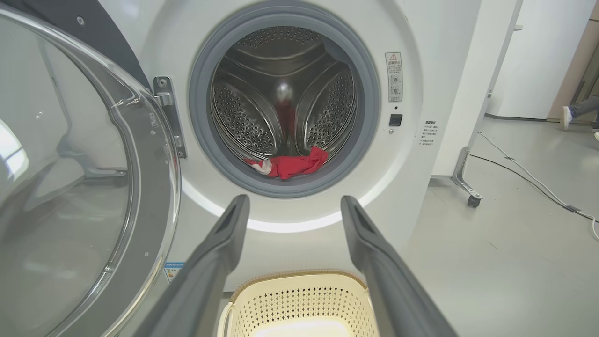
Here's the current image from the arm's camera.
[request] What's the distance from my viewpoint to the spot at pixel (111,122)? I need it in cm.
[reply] That's 24.9 cm.
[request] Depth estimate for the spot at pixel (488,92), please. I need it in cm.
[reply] 91.7 cm from the camera.
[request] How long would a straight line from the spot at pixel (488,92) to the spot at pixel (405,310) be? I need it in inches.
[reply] The distance is about 47.3 in.
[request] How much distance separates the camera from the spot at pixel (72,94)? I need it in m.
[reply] The spot at pixel (72,94) sits about 0.215 m away.
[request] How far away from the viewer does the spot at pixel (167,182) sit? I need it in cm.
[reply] 26.4 cm, roughly.
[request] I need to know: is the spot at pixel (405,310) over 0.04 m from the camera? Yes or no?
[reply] Yes
